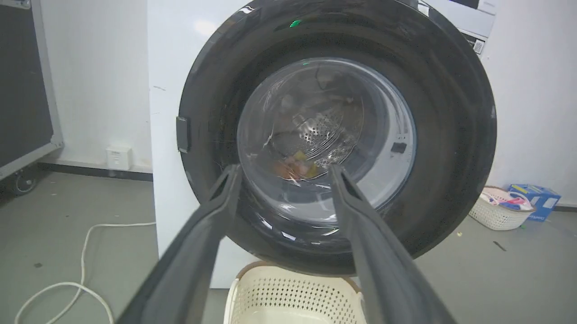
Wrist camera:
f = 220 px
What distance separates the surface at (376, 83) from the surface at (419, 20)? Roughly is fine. 12 cm.
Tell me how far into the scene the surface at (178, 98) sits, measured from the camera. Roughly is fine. 38 cm.
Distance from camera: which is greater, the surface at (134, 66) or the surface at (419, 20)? The surface at (134, 66).
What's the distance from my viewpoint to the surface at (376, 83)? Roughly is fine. 41 cm.
